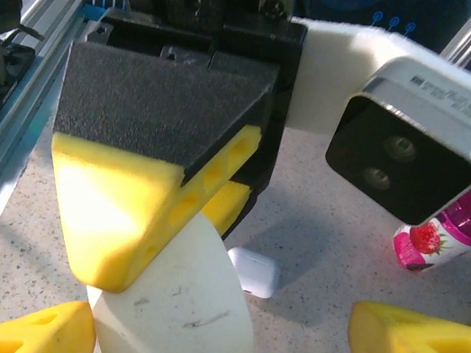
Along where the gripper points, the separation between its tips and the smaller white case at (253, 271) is 21.3 cm.
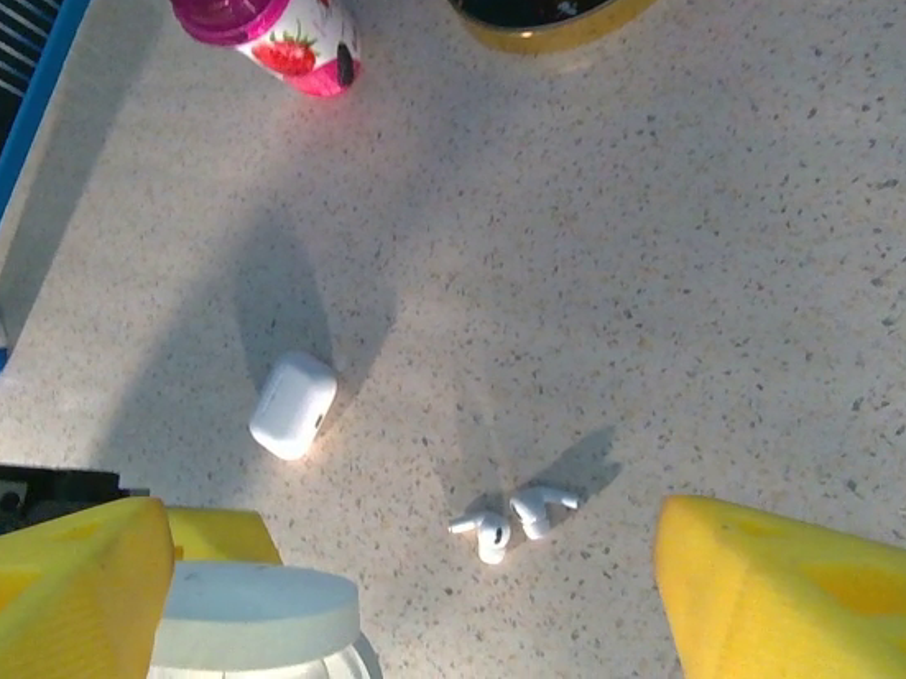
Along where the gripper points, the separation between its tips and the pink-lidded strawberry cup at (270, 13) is 32.6 cm.
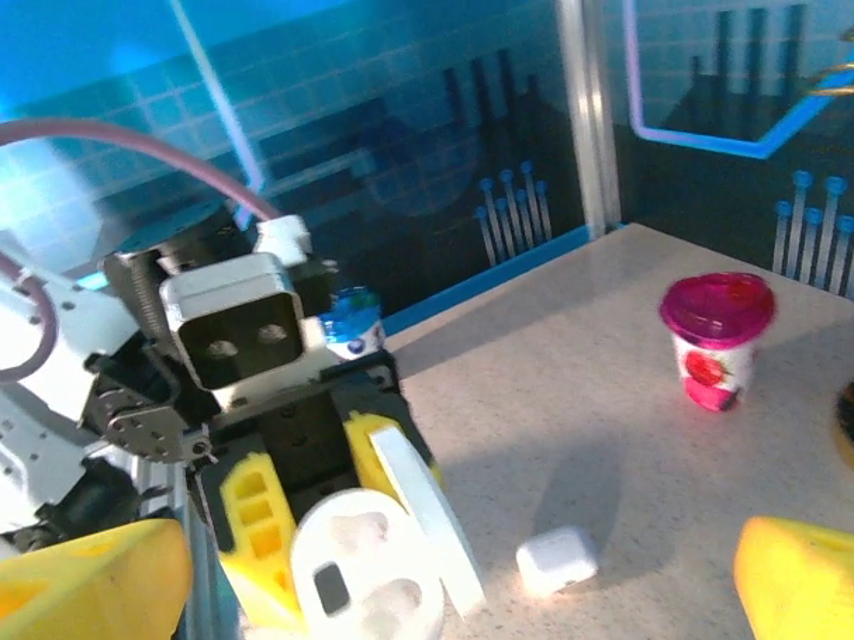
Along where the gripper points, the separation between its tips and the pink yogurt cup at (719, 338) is 34.6 cm.
